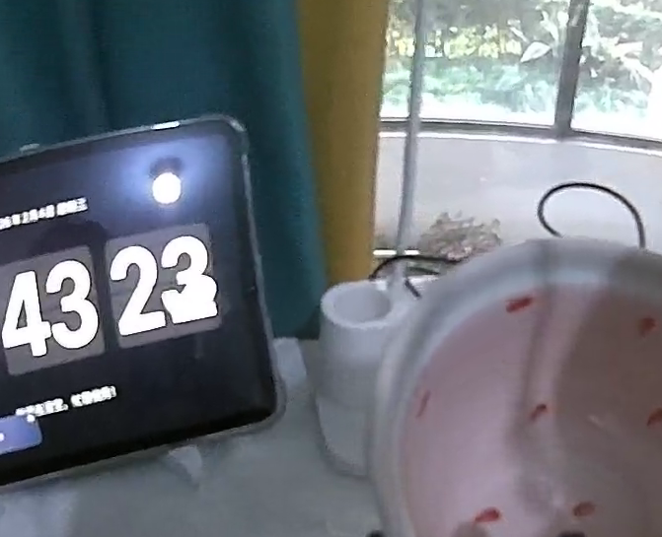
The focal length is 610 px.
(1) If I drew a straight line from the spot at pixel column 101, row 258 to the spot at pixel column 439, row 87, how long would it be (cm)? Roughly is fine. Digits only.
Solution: 172
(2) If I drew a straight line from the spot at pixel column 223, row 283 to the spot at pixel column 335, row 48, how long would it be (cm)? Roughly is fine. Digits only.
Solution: 14
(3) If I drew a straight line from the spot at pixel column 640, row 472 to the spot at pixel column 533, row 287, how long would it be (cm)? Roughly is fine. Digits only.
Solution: 6
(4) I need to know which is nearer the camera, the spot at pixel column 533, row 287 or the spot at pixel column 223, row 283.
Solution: spot at pixel column 533, row 287
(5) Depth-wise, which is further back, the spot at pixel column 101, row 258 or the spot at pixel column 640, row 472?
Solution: spot at pixel column 101, row 258
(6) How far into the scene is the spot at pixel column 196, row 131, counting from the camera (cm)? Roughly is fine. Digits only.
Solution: 33
